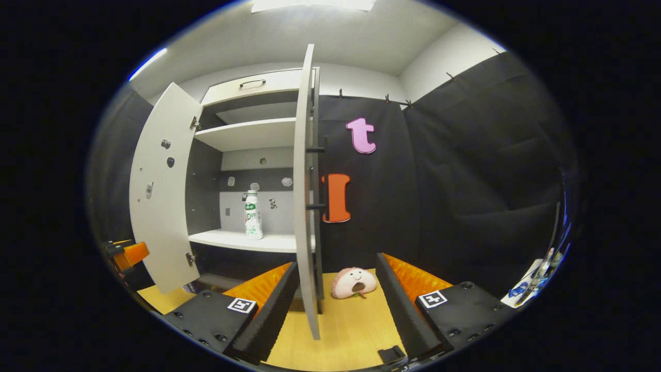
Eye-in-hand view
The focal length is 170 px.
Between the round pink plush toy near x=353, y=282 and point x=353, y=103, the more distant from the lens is point x=353, y=103.
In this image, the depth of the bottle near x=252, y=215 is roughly 0.570 m.
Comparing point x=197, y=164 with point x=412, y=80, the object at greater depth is point x=412, y=80.
